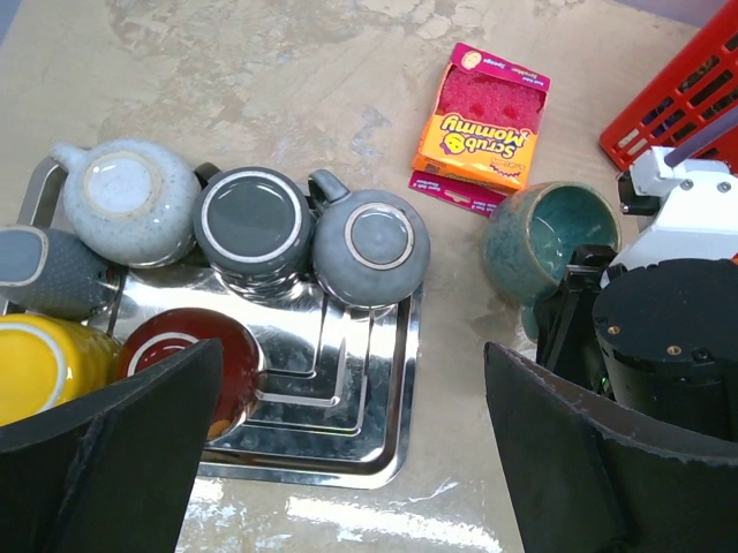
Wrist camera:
Question: Which direction, right or left, do you sweep the red mug at pixel (173, 331) to get it farther from the gripper, as the camera sees it?
A: left
B: right
Answer: A

Question: Measuring in pixels up from the bottom edge of the photo, is the dark grey mug at pixel (251, 213) at a lesser height than the red mug at pixel (173, 331)?
A: yes
B: no
Answer: B

Question: If a scanner moves across this frame right to left, which of the yellow mug at pixel (54, 362) or the red mug at pixel (173, 331) gets scanned earlier?
A: the yellow mug
B: the red mug
Answer: B

Question: If the robot turned its wrist camera as little as possible so that the yellow mug at pixel (54, 362) ended up dead centre, would it turn right or left?
A: left
B: right
Answer: A

